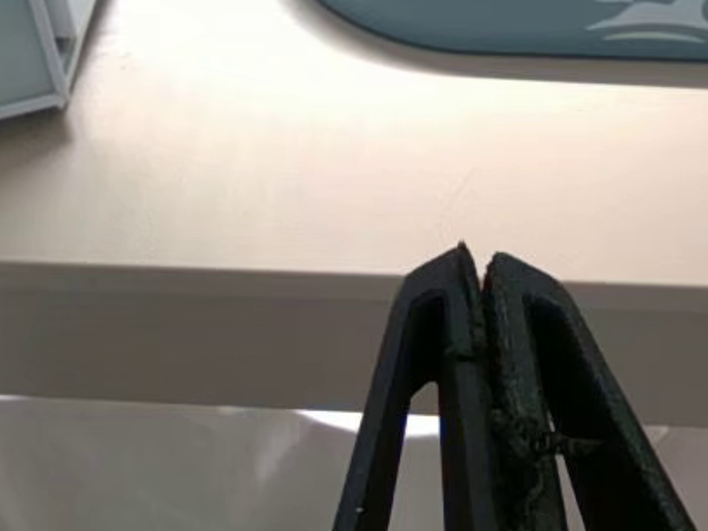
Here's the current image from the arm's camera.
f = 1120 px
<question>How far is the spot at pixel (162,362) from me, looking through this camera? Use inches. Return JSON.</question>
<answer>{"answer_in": 18.6}</answer>
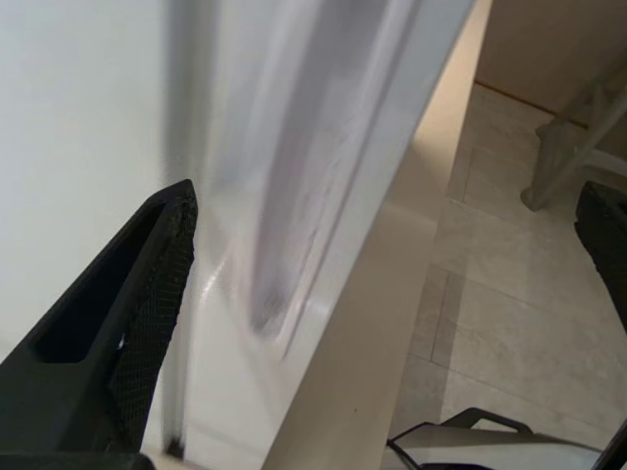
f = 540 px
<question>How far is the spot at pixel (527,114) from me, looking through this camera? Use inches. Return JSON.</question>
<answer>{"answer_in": 89.0}</answer>
